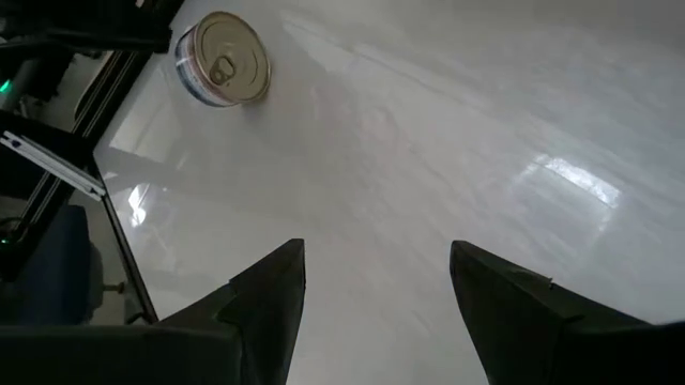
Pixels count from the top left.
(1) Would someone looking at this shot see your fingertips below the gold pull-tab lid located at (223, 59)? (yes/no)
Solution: Yes
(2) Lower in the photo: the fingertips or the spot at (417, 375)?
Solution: The spot at (417, 375)
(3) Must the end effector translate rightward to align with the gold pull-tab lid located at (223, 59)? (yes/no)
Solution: No
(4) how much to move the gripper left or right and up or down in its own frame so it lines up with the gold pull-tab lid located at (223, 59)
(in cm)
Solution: Left: 12.8cm, then up: 6.0cm
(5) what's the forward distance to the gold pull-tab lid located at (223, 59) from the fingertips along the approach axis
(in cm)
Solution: 25.1cm
